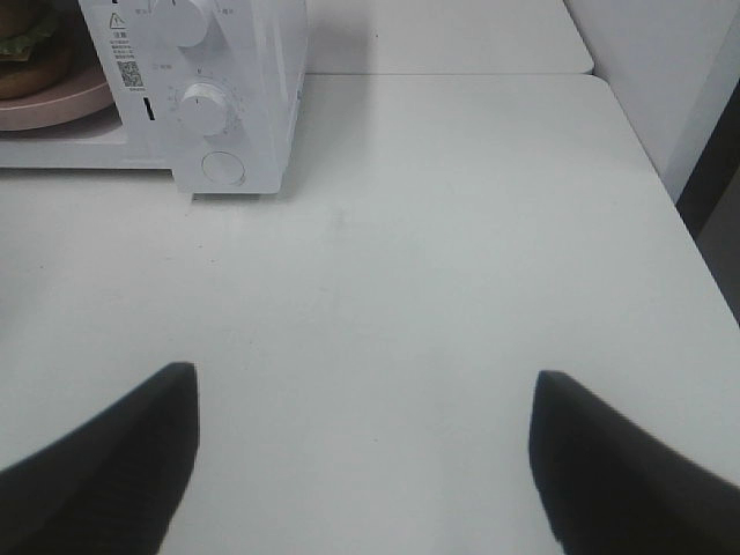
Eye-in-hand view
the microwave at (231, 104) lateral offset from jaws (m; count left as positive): 0.099
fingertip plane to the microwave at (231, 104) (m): 0.362
